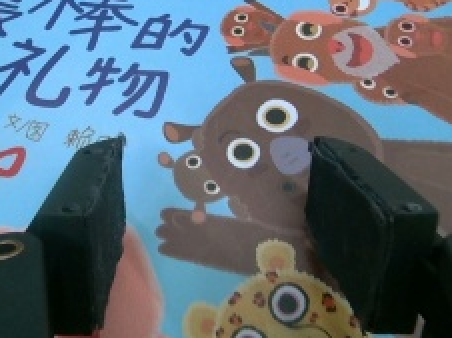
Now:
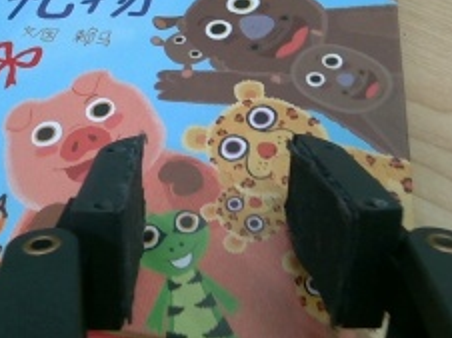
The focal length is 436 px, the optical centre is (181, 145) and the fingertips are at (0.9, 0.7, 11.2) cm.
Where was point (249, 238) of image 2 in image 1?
out of view
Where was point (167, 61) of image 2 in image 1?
[175, 193]
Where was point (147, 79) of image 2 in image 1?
[147, 218]
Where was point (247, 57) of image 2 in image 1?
[276, 201]
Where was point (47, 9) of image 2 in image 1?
[38, 91]
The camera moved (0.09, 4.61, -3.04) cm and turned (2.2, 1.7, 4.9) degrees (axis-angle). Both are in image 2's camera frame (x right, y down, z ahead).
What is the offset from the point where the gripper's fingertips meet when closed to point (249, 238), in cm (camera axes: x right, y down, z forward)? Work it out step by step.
In image 1: out of view, so can't triangulate
Depth: about 10.9 cm
Right of the camera = (x - centre x) * depth / focal length = (249 - 181) * 10.9 / 436 = 1.7 cm
Down from the camera = (y - centre y) * depth / focal length = (238 - 145) * 10.9 / 436 = 2.3 cm
Offset = (right, down, depth) - fingertips = (1.7, 2.3, 10.9) - (0.9, 0.7, 11.2) = (0.8, 1.6, -0.3) cm
If I closed now, would that point be between the fingertips? maybe
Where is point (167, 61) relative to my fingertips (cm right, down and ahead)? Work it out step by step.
In image 1: (175, 193)
Lens distortion: small
Without the rotation = (175, 193) rotated by (-2.2, -1.7, -4.9) degrees = (167, 211)
Parallax in y = 211 - 61 = 150 px
Pixels from centre = 211 - 145 = 66 px
Depth = (focal length * move down - pixels from centre * move ahead) / parallax = (436 * 4.61 - 66 * (-3.04)) / 150 = (2009.96 - (-200.64)) / 150 = 2210.6 / 150 = 14.7 cm
Right of the camera = (x - centre x) * depth / focal length = (167 - 181) * 14.7 / 436 = -0.5 cm
Down from the camera = (y - centre y) * depth / focal length = (61 - 145) * 14.7 / 436 = -2.8 cm
Offset = (right, down, depth) - fingertips = (-0.5, -2.8, 14.7) - (0.9, 0.7, 11.2) = (-1.4, -3.5, 3.5) cm
If I closed now, would that point be between the fingertips? no
